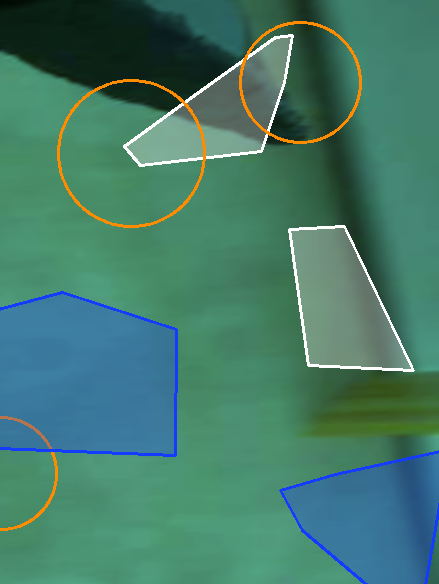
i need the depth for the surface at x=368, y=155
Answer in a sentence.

From the lens, the surface at x=368, y=155 is about 1512 mm away.

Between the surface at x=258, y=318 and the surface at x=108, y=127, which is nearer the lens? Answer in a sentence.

Of the surface at x=108, y=127 and the surface at x=258, y=318, nearest the camera position is the surface at x=108, y=127.

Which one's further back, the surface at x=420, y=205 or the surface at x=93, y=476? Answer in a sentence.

Of the surface at x=420, y=205 and the surface at x=93, y=476, the more distant from the viewpoint is the surface at x=420, y=205.

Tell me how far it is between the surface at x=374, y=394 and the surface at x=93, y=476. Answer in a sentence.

The surface at x=374, y=394 and the surface at x=93, y=476 are 688 mm apart.

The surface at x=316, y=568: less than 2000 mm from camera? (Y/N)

Y

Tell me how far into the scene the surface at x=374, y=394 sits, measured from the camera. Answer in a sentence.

The camera sees the surface at x=374, y=394 at a depth of 1310 mm.

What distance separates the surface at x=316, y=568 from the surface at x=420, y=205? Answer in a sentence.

The direct distance between the surface at x=316, y=568 and the surface at x=420, y=205 works out to 917 mm.

